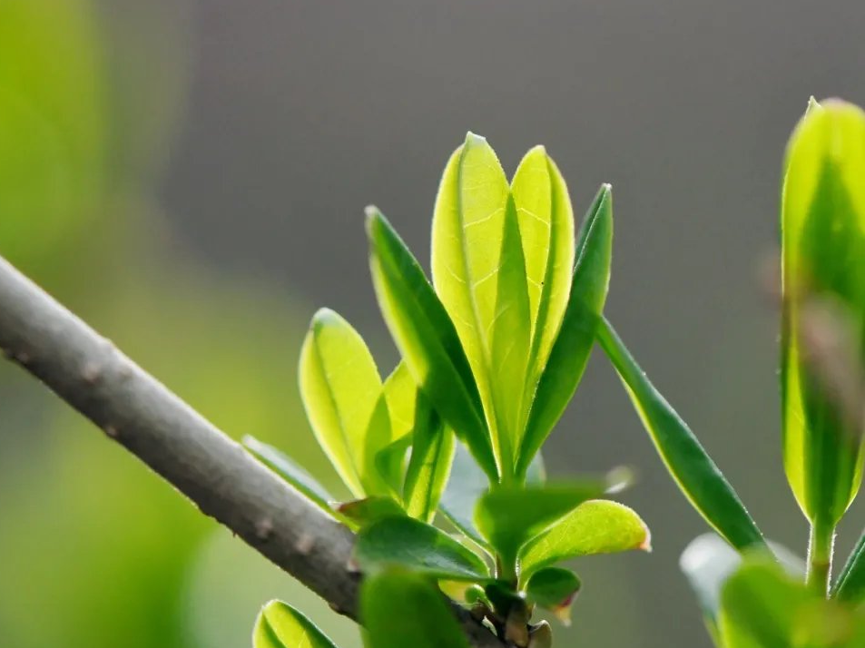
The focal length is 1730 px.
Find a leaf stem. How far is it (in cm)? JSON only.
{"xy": [820, 556], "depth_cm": 15.5}
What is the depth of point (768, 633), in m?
0.133
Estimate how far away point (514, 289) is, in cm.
16.0
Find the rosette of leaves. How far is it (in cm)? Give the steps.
Position in the image: (472, 394)
Edge pixels: (455, 594), (488, 147)
Size in the image = sqrt((488 - 455)**2 + (594 - 147)**2) = 448 px
Real size ~ 4.2 cm
Distance = focal length * real size / size in the image = 1730 * 4.2 / 448 = 16.2 cm
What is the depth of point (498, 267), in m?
0.160
